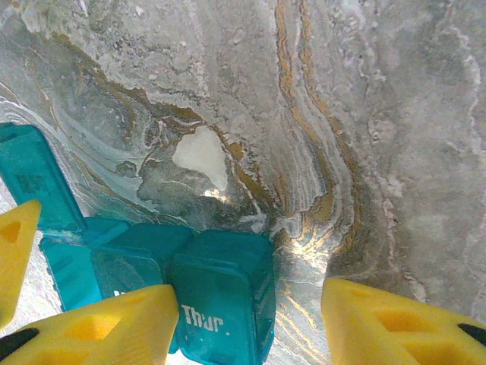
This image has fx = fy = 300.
**Looking at the image, how far left or right of the fingertips is the teal pill box near <221, 300>, in cm? Digits only. Use signs: + is left.**
+0.8

**The gripper should point straight at the flipped-open lid near <30, 179>. How far must it move in each in-plane direction, in cm? Digits only. Count left and down as positive.**
+7.4, -3.0

**How far in the gripper's pointing direction does the flipped-open lid near <30, 179> lie beyond the fingertips, in cm? Digits only.**
2.2

